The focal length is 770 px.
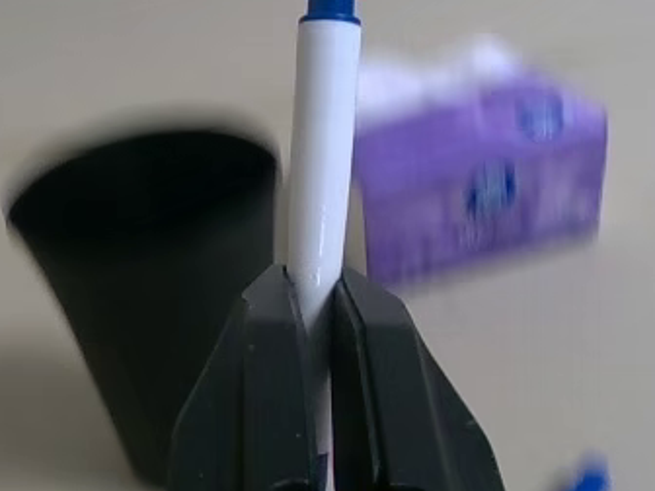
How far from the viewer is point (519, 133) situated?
0.335 meters

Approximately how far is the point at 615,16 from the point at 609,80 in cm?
9.1

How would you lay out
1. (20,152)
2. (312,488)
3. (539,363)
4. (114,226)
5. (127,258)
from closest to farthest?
(312,488)
(127,258)
(114,226)
(539,363)
(20,152)

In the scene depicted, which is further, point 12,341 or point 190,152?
point 12,341

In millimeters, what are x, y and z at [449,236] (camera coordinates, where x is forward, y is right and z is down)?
(351, 53, -4)

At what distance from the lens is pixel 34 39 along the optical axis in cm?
64.6

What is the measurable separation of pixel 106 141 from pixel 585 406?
0.627 ft

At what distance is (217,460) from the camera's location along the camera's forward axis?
8.2 centimetres

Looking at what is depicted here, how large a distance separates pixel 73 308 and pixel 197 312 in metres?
0.037

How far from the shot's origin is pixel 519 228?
36.1cm

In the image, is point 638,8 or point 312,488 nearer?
point 312,488

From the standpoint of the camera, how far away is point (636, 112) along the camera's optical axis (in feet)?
1.445

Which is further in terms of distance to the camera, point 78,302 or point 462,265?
point 462,265

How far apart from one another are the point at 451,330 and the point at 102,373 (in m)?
0.148

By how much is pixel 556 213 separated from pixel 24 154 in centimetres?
32.4

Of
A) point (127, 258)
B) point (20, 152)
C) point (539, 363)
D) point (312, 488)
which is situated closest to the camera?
point (312, 488)

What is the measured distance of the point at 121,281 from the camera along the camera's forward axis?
20.3 cm

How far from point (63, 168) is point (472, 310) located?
7.08 inches

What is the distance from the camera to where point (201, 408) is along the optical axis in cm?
9.0

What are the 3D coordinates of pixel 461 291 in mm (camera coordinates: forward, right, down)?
(339, 56, 20)

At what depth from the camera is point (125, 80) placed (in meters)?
0.549

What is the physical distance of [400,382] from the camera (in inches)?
3.69

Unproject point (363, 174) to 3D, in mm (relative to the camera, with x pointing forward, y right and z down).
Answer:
(320, 14, -29)
